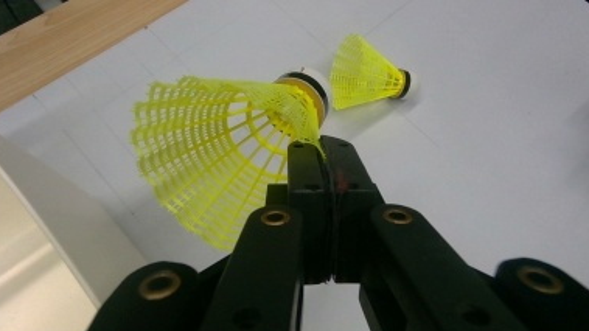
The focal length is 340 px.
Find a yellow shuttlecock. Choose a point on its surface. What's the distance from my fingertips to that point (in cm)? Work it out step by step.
Where the fingertips would meet: pixel (315, 172), depth ≈ 10.8 cm
Yellow shuttlecock: pixel (367, 80), depth ≈ 29.1 cm
Ahead = object depth − fingertip depth = 29.1 − 10.8 = 18.3 cm
Right of the fingertips ≈ 5.3 cm
Down from the fingertips ≈ -8.8 cm
Straight-line distance = √(ahead² + right² + down²) = √(18.3² + 5.3² + (-8.8)²) = 21.0 cm
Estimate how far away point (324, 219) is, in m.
0.089
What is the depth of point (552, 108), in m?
0.337
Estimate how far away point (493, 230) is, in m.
0.291
